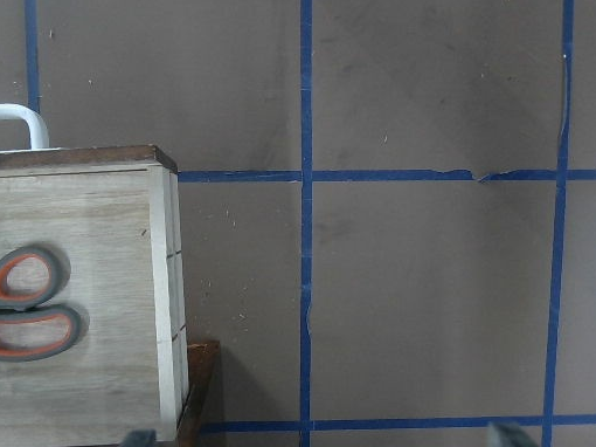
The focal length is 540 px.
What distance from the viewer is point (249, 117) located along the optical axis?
0.494 meters

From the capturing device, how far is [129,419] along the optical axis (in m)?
0.376

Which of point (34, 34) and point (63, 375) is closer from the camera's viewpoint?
point (63, 375)

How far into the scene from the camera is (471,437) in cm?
53.0

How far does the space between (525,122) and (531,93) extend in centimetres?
2.7

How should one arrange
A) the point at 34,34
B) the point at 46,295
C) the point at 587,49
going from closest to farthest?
the point at 46,295 < the point at 34,34 < the point at 587,49

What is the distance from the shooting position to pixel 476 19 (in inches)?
19.70

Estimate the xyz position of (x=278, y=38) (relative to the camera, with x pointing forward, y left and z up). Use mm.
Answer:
(490, 17, 165)

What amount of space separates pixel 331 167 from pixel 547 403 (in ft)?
1.021

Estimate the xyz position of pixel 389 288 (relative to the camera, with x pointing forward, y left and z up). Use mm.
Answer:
(514, -86, -61)

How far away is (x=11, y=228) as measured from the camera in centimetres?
37.3

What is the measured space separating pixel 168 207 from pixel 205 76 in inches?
6.34

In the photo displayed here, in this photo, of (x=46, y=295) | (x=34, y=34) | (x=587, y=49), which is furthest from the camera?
(x=587, y=49)

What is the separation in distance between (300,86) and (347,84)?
4.2 centimetres

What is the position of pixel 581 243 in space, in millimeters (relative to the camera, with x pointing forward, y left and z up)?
(522, -267, -20)

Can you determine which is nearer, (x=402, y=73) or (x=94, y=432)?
(x=94, y=432)

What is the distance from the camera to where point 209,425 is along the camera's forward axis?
512mm

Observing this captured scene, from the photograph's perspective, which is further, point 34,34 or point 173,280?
point 34,34

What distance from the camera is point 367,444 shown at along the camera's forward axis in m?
0.524

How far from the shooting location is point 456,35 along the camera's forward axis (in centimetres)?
50.0

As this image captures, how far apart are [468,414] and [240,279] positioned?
10.14 inches

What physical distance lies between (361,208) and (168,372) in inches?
9.74

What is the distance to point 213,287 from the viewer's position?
0.504 meters
